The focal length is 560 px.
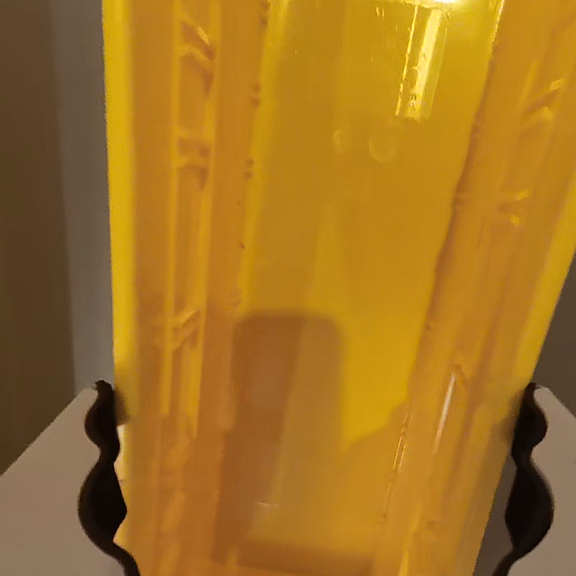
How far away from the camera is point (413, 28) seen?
208mm

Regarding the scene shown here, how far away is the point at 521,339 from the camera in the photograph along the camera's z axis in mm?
125

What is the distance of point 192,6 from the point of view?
0.16 metres

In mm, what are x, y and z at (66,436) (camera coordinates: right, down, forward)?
(-42, 29, 106)

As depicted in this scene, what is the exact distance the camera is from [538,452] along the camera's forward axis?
0.10 meters

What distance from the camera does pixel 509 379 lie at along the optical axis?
4.97 inches

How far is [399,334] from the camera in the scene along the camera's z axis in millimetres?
223

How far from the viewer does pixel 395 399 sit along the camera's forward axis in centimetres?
22.6

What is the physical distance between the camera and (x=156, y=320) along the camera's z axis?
15.1cm

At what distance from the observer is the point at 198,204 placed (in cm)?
17.1
